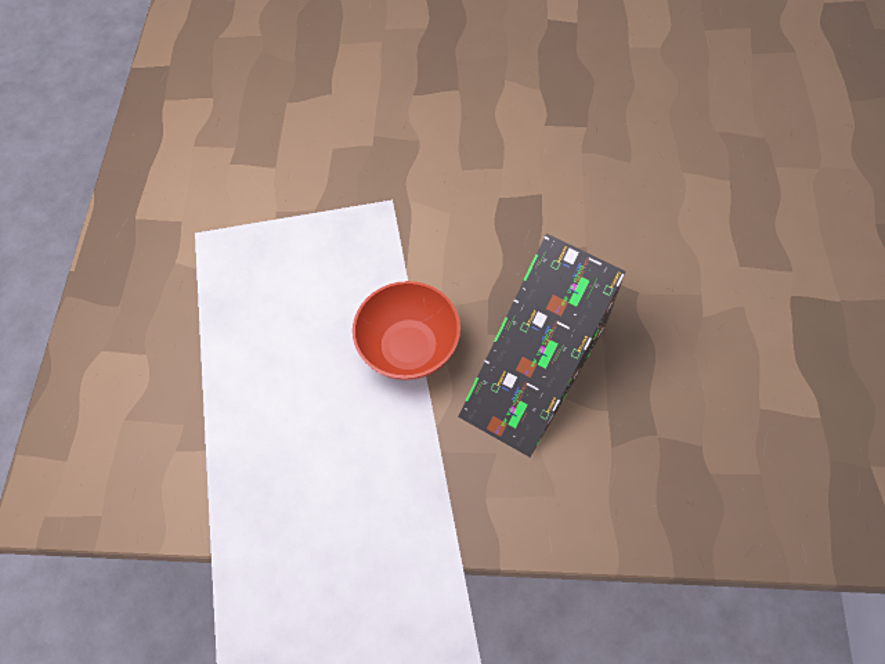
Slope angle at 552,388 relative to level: 35 degrees
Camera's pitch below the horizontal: 64 degrees
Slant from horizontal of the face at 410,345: 0 degrees
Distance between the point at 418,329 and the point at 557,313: 15.6 centimeters
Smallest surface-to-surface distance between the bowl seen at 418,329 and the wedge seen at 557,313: 3.1 centimeters
